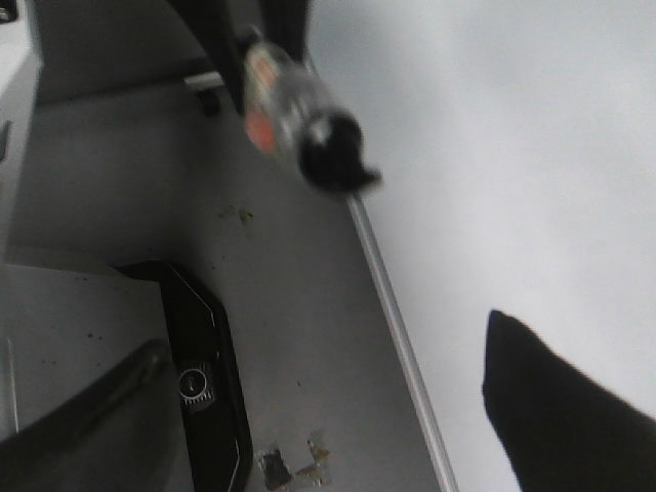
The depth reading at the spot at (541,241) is 33 cm.
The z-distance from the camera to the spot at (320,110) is 11 cm.
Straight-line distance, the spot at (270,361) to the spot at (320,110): 99 cm.
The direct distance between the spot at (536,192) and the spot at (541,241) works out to 3 cm.
